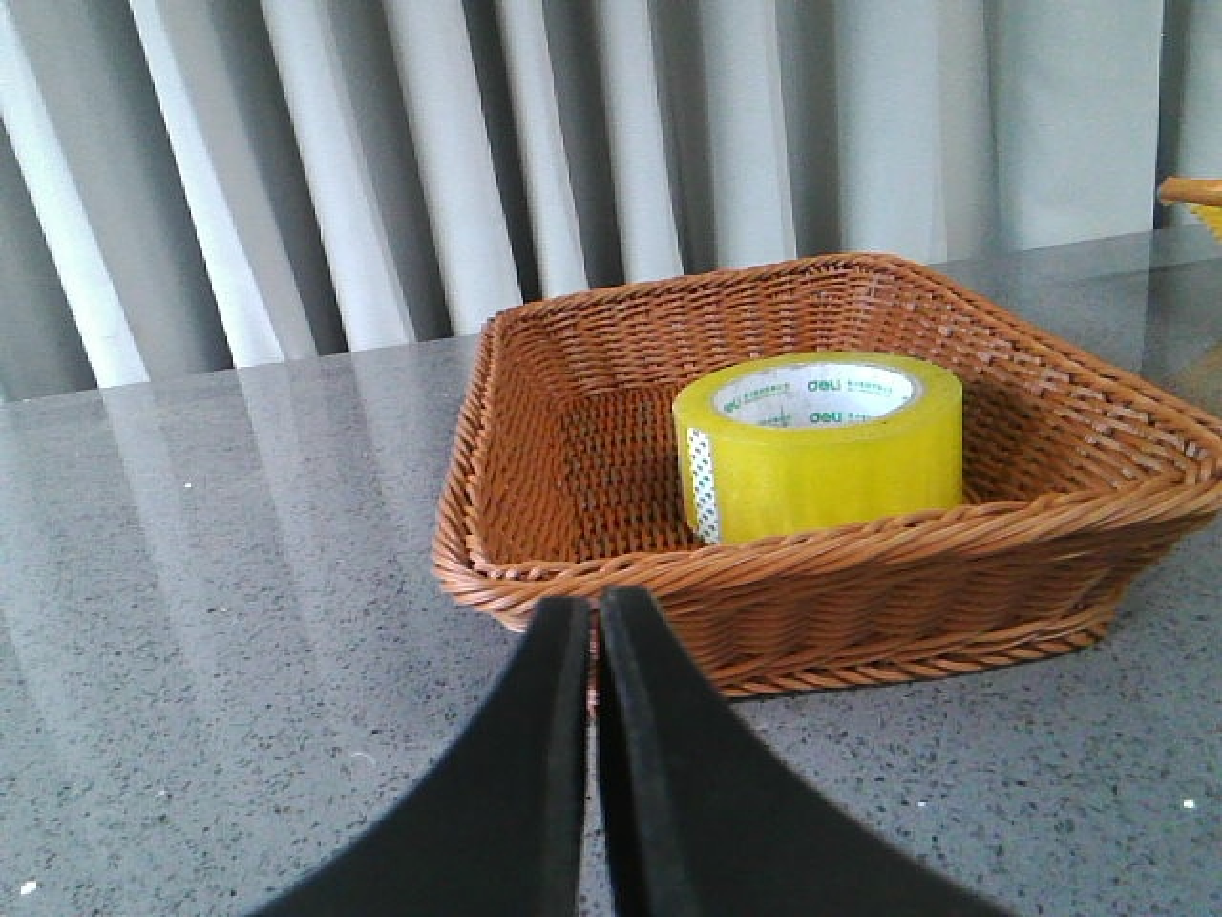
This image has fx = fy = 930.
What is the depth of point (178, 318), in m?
0.770
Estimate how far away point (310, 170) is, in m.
0.724
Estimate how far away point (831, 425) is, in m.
0.405
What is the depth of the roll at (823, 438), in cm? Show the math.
Real size ≈ 10.5 cm
Edge pixels: (678, 462), (961, 417)
Apparent size = √((961 - 678)² + (462 - 417)²) = 287 px
Depth = focal length × real size / apparent size = 930 × 10.5 / 287 = 34.0 cm
